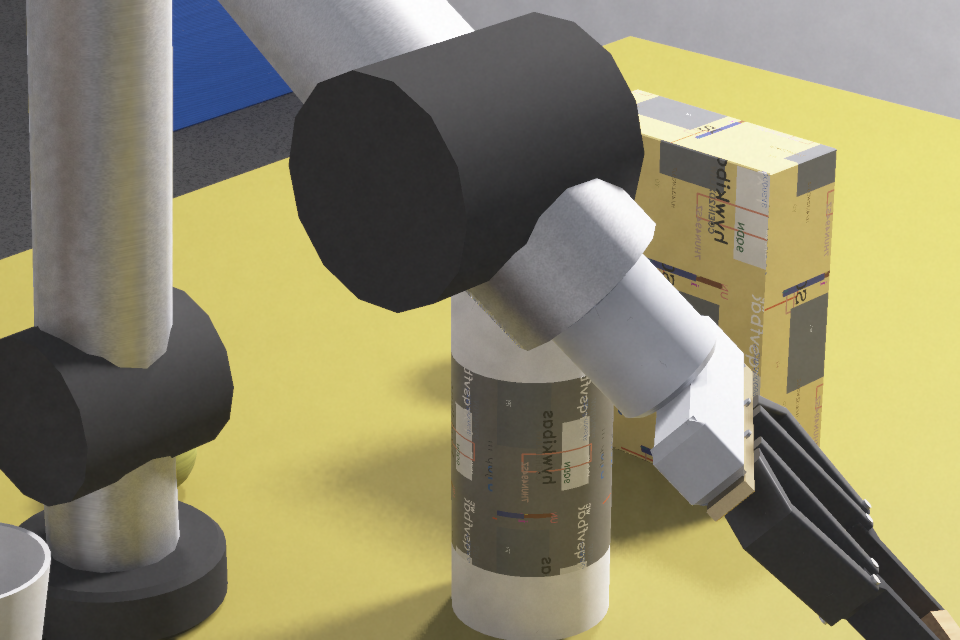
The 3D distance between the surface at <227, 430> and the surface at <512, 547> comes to 0.32 meters.
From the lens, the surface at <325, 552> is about 1.55 meters away.
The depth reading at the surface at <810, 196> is 1.55 meters.
